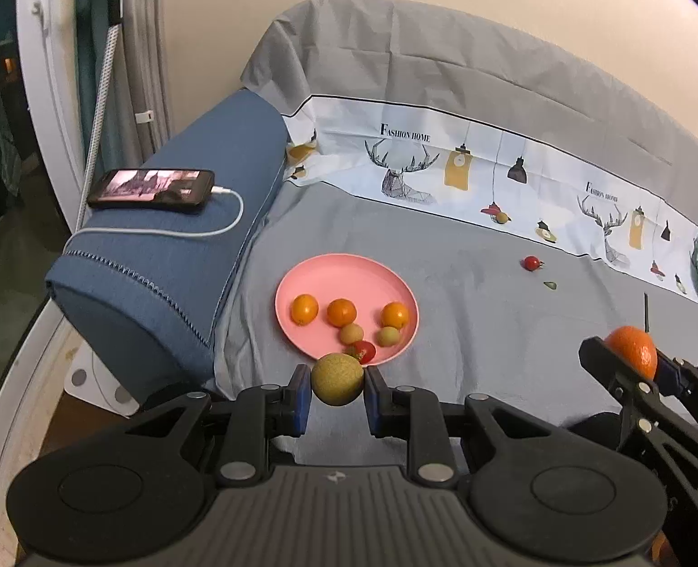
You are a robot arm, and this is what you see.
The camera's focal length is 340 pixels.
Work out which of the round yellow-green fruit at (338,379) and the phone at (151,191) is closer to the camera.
the round yellow-green fruit

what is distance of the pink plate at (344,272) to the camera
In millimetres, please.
around 523 millimetres

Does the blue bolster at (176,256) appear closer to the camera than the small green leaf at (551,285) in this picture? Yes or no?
yes

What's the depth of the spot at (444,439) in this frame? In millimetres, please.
around 72 millimetres

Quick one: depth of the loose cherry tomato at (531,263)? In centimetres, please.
around 60.5 centimetres

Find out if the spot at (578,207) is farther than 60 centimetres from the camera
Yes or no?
yes

